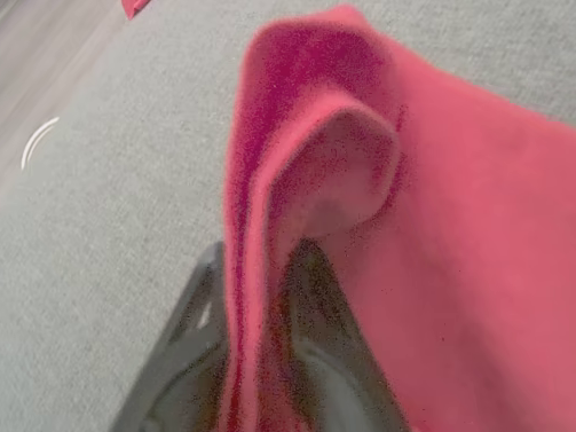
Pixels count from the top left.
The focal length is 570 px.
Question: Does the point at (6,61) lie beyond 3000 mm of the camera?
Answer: No.

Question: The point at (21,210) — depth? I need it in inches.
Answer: Around 14 in.

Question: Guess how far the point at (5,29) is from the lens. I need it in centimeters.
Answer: Around 180 cm.

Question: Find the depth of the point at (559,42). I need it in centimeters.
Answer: Around 19 cm.

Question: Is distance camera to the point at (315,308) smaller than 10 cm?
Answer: Yes.

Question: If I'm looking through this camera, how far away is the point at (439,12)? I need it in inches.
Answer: Around 9 in.

